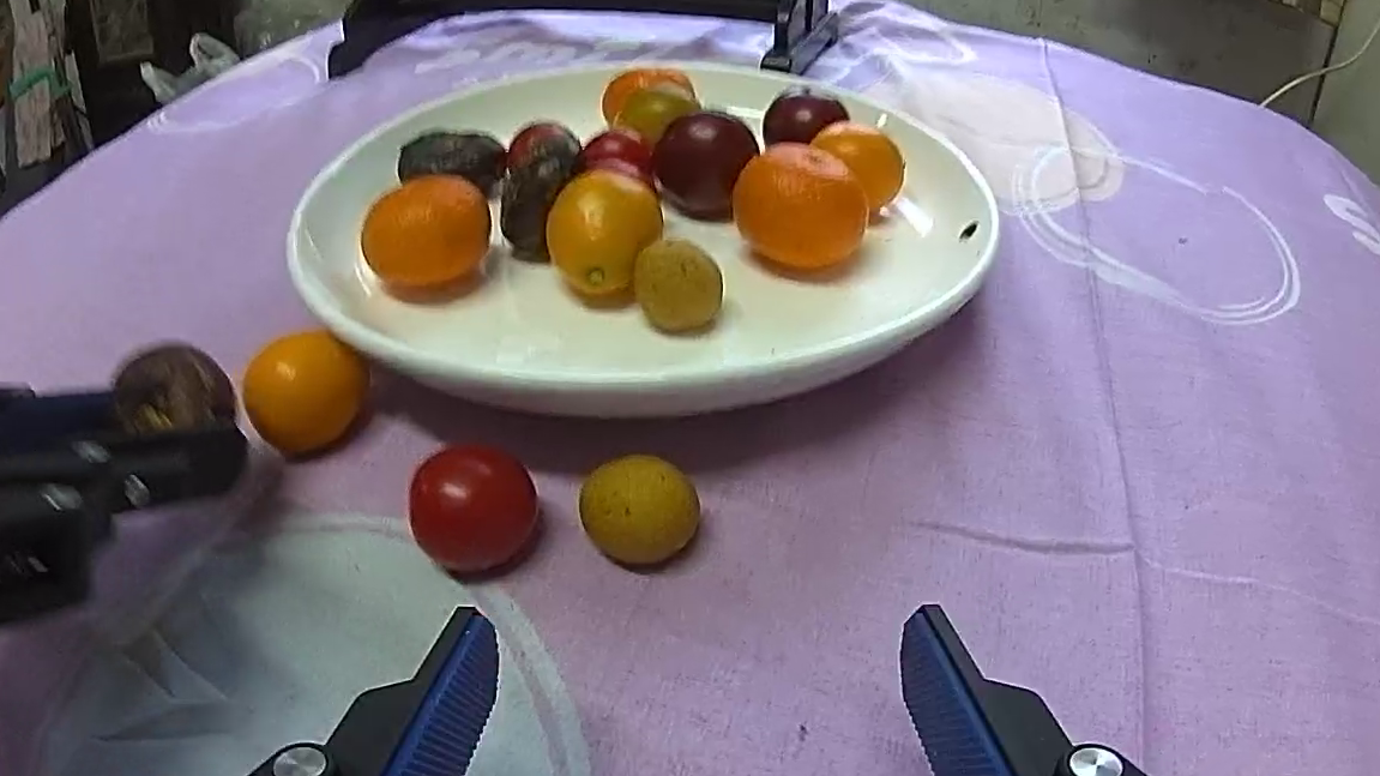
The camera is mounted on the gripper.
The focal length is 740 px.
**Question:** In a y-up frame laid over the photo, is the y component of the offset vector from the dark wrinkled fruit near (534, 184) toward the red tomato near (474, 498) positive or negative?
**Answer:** Negative.

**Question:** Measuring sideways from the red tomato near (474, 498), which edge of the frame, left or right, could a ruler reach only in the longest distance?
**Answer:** Right.

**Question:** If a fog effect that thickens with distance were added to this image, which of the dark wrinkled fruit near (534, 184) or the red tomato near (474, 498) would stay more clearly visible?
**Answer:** The red tomato.

